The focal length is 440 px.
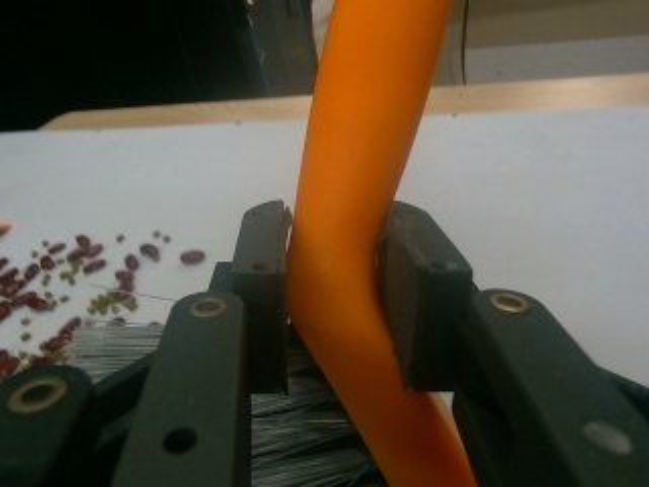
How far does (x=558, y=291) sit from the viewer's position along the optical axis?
202 mm

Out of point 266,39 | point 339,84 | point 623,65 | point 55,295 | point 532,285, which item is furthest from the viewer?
point 266,39

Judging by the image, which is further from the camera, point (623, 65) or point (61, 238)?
point (623, 65)

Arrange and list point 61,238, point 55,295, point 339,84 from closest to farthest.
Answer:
1. point 339,84
2. point 55,295
3. point 61,238

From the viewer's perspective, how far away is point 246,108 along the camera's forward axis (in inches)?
19.97

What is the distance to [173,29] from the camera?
1.332 meters

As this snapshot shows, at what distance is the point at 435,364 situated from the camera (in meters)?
0.081

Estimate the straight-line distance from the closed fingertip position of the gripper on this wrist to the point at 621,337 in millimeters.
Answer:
136

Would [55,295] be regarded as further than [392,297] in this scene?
Yes

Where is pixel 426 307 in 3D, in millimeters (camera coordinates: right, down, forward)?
(18, 11, 77)

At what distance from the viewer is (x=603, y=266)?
0.208 m

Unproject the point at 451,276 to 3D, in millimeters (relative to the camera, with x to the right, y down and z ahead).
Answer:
(21, 6, 75)

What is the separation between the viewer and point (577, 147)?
0.935ft

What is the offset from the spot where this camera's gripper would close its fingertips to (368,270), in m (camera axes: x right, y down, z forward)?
(0.007, -0.001, -0.020)

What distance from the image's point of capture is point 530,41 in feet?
4.293

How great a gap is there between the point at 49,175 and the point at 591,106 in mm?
495

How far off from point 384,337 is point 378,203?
28mm

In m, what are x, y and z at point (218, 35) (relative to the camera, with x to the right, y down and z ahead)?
(-0.351, -0.684, 1.427)

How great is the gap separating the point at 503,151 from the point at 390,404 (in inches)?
9.93

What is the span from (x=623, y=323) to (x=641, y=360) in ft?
0.057

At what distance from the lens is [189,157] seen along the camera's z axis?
1.289 feet

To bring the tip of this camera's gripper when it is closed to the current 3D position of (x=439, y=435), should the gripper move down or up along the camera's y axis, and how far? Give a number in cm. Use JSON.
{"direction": "down", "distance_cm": 3.2}

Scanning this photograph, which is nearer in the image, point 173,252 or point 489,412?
point 489,412

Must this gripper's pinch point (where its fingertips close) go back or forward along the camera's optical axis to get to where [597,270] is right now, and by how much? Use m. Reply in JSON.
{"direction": "forward", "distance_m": 0.094}

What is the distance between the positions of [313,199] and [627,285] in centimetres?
17.5

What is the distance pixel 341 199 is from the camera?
0.085 metres

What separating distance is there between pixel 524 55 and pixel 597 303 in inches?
53.89
